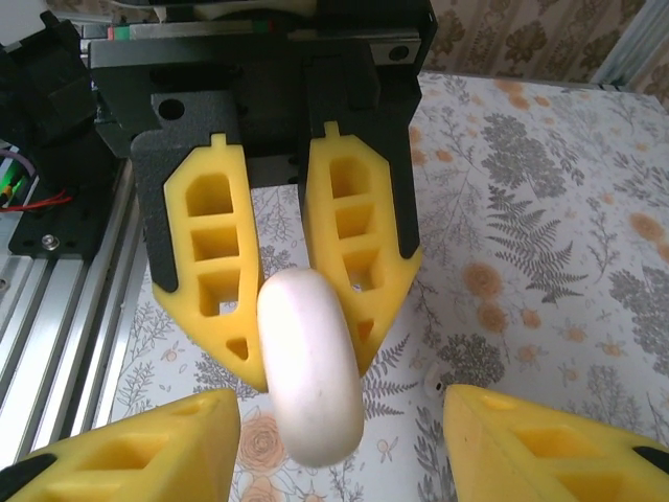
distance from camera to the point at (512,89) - 24.0 in
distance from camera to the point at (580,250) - 17.5 in
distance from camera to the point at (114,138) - 5.0 in
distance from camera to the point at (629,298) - 16.4 in
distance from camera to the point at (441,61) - 26.8 in
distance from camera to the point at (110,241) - 15.1 in
